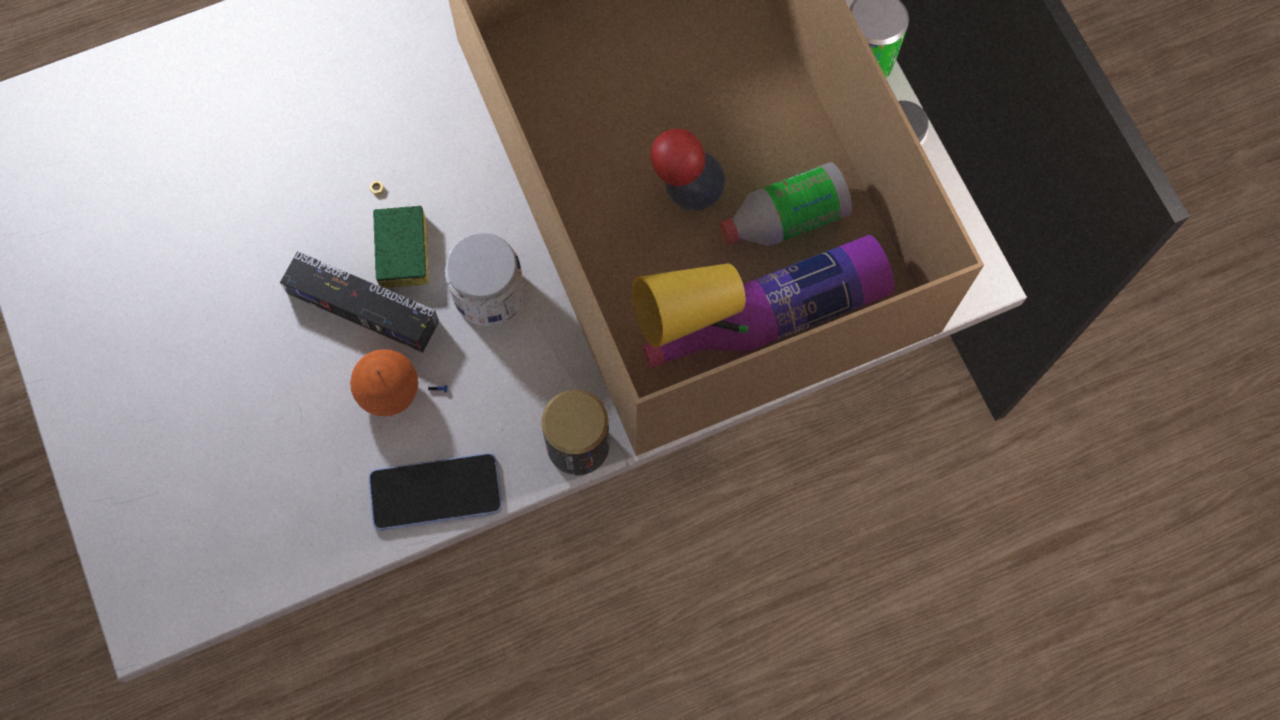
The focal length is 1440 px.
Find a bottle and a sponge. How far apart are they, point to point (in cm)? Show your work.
Bottle: pixel (790, 207), depth ≈ 170.6 cm
Sponge: pixel (400, 246), depth ≈ 173.0 cm
Gap in the image plane ≈ 47.0 cm
Depth gap = 173.0 - 170.6 = 2.4 cm
Distance = sqrt(gap in the image plane^2 + depth gap^2) = sqrt(47.0^2 + 2.4^2) = 47.1 cm
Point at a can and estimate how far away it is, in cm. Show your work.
Position in the image: (576, 432)
Edges: (543, 434), (608, 430)
Apparent span = sqrt((608 - 543)^2 + (434 - 430)^2) = 65 px
Actual span ≈ 7.3 cm
Depth = focal length * actual span / apparent span = 1440 * 7.3 / 65 = 161.7 cm
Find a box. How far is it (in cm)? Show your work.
Position in the image: (360, 301)
Edges: (287, 270), (432, 333)
Apparent span = sqrt((432 - 287)^2 + (333 - 270)^2) = 158 px
Actual span ≈ 19.2 cm
Depth = focal length * actual span / apparent span = 1440 * 19.2 / 158 = 175.0 cm
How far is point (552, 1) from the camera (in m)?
1.853
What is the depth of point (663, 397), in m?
1.492
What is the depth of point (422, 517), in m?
1.652
